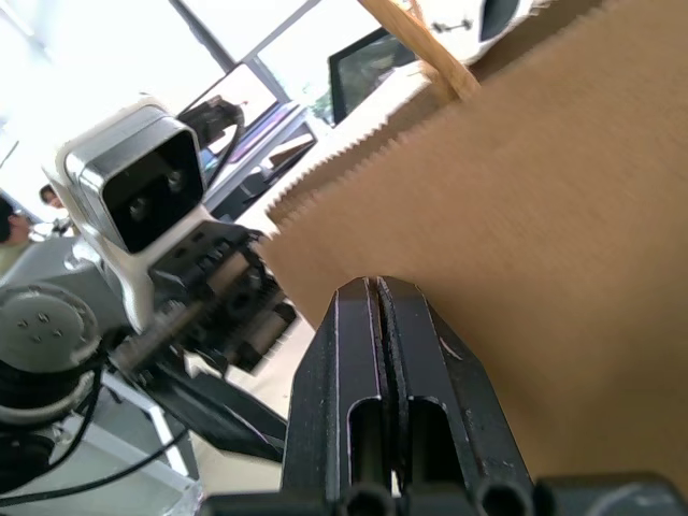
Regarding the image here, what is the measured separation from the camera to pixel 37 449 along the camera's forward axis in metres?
0.244

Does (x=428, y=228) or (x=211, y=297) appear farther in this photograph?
(x=211, y=297)

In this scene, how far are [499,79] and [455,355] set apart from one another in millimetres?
56

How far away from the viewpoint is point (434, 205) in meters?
0.094

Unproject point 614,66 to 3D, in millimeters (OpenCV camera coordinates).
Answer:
(52, -37, 80)

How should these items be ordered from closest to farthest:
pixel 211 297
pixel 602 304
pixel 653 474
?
pixel 653 474, pixel 602 304, pixel 211 297

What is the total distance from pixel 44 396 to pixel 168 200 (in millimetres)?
157

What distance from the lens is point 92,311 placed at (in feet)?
0.702

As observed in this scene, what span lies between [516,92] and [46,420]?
0.288 m

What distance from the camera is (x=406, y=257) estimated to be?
96 mm

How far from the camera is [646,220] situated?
8.2 centimetres

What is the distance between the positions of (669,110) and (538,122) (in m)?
0.022

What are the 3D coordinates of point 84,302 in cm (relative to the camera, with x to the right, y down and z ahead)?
(-12.6, 2.2, 21.0)

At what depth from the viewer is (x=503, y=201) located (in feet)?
0.294

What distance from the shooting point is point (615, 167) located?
83 mm

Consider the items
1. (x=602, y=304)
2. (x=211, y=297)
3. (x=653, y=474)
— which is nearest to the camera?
(x=653, y=474)

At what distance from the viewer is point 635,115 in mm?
80

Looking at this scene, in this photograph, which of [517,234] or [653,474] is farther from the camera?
[517,234]

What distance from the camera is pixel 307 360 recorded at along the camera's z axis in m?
0.071

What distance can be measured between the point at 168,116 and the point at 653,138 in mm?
134

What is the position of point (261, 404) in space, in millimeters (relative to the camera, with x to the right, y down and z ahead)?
(-22, 43, 124)

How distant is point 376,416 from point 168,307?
123 mm

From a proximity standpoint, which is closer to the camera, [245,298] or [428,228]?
[428,228]
